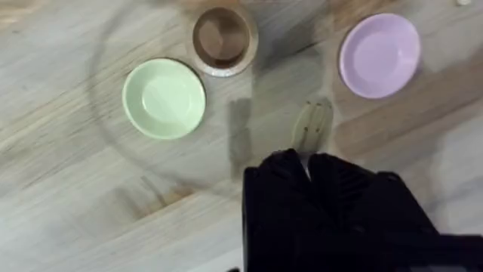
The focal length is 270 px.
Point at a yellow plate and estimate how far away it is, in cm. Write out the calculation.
Location: (164, 99)
Opposite edges: (121, 98), (205, 98)
Span in the image = 205 - 121 = 84 px
Actual span ≈ 8.0 cm
Depth = focal length * actual span / span in the image = 270 * 8.0 / 84 = 25.7 cm
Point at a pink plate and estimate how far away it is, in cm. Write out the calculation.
Location: (379, 54)
Opposite edges: (339, 56), (419, 56)
Span in the image = 419 - 339 = 80 px
Actual span ≈ 8.1 cm
Depth = focal length * actual span / span in the image = 270 * 8.1 / 80 = 27.3 cm
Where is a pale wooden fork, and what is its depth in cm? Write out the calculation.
Location: (311, 125)
Opposite edges: (297, 118), (327, 133)
Span in the image = sqrt((327 - 297)^2 + (133 - 118)^2) = 34 px
Actual span ≈ 2.4 cm
Depth = focal length * actual span / span in the image = 270 * 2.4 / 34 = 19.1 cm
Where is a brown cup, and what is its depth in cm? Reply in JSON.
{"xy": [220, 39], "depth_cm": 25.4}
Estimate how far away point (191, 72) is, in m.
0.262
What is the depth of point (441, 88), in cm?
29.3
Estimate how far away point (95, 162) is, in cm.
29.6
